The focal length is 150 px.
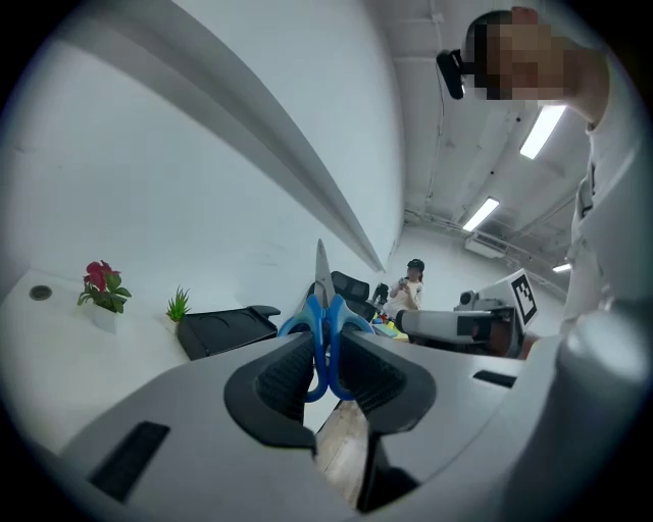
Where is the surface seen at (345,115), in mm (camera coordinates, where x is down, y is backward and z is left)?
(-681, -572, -95)

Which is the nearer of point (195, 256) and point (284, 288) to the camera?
point (195, 256)

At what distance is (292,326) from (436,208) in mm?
4187

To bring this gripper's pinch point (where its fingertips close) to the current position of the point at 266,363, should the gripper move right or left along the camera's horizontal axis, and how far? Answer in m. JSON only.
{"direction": "left", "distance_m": 0.038}

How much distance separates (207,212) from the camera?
0.42 meters

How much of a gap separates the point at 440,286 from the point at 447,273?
1.387 ft

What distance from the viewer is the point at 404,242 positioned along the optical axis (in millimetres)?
4249

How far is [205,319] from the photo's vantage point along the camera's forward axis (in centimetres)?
31.7

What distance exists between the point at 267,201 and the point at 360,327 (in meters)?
0.63

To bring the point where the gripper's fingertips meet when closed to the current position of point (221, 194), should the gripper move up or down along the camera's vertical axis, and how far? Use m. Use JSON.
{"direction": "up", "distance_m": 0.270}

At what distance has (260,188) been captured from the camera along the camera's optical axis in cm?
55.1

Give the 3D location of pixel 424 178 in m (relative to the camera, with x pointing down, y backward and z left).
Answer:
(-1.445, -2.310, -1.790)

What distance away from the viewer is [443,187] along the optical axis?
2391 mm

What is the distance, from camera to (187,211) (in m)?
0.36

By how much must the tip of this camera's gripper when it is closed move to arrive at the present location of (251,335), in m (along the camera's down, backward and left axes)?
(0.151, -0.253, 0.204)

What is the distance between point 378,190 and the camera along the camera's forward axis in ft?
4.29

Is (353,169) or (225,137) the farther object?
(353,169)

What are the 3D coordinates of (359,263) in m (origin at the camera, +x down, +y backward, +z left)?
(0.062, -2.115, -0.478)

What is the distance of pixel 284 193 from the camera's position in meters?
0.66

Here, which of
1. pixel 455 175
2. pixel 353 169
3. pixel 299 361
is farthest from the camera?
pixel 455 175

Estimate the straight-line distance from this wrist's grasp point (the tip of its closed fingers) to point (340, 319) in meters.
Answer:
0.01

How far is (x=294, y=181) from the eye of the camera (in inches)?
26.80

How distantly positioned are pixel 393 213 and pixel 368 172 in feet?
5.07

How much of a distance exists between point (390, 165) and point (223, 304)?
6.032 feet

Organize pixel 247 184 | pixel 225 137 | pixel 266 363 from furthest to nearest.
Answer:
pixel 247 184 → pixel 225 137 → pixel 266 363

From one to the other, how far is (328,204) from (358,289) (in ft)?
2.16
